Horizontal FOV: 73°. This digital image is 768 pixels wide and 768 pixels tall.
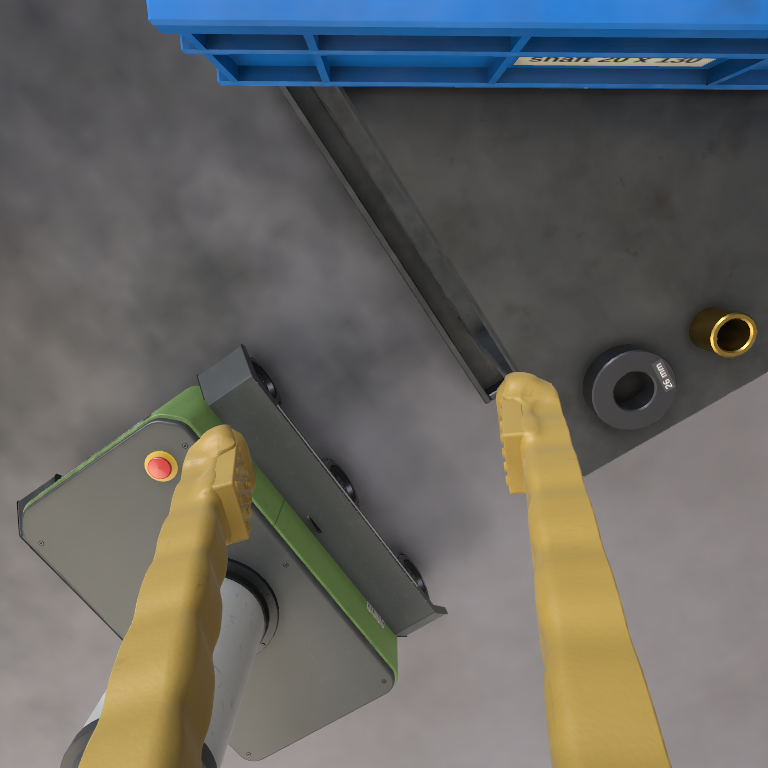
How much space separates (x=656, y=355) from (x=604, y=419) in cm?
5.1

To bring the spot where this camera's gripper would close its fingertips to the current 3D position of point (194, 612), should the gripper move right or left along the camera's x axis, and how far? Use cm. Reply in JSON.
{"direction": "left", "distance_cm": 3.1}

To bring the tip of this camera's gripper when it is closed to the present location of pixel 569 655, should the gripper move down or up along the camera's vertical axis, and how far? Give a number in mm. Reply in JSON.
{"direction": "down", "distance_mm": 19}

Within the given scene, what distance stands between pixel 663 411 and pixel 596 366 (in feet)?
0.171

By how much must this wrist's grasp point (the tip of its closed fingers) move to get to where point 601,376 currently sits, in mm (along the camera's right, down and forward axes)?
(141, -22, 153)

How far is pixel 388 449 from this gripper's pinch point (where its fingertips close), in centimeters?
81.9

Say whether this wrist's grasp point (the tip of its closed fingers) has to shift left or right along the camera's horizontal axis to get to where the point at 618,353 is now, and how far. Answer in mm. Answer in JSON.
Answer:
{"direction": "right", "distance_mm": 151}

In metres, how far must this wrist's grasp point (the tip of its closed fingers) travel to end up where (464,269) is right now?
0.183

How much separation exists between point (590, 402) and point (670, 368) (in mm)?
52

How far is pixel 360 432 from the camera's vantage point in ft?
3.196

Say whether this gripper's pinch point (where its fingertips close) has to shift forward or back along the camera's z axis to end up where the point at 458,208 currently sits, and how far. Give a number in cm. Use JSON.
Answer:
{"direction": "forward", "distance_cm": 14.0}

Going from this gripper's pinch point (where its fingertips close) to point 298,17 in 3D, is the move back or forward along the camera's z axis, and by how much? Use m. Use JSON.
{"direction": "forward", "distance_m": 0.025}

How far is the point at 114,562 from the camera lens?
780 millimetres

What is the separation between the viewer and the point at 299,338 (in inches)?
36.27

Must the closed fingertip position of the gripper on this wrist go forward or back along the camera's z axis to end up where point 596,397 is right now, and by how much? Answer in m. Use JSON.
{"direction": "forward", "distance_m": 0.157}

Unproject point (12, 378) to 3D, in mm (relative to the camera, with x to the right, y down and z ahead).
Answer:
(-680, -10, 942)

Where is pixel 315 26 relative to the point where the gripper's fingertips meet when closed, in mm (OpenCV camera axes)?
(-23, -156, 27)

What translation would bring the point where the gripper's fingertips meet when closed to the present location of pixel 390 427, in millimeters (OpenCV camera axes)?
(16, 65, 799)

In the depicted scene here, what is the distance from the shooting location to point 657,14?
0.198 meters

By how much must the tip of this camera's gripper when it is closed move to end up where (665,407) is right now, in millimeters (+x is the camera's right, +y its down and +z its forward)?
(185, -2, 159)
